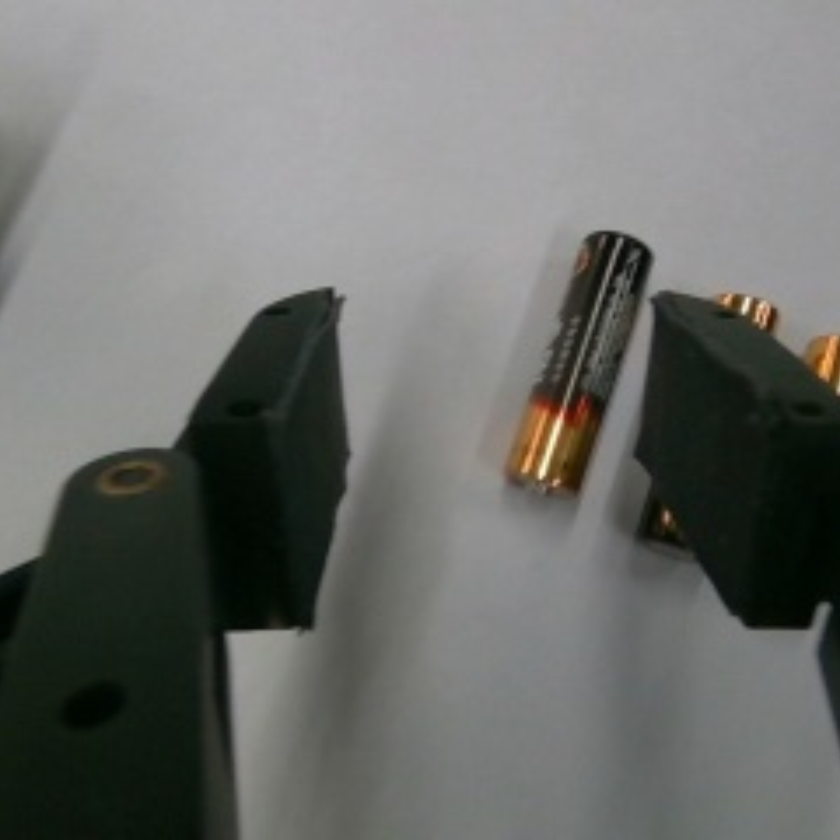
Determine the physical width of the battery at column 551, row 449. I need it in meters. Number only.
0.013
